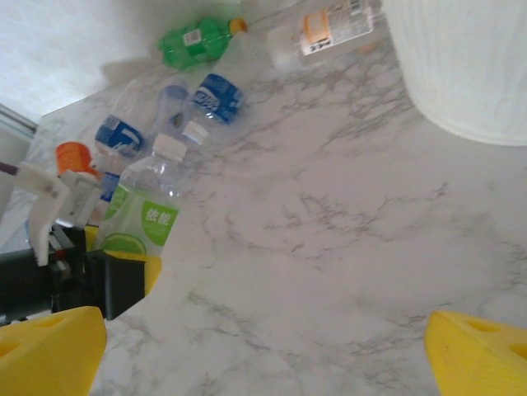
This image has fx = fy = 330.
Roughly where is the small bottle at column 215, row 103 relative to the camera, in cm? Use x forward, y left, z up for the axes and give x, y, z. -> (41.3, 6.1, 12.4)
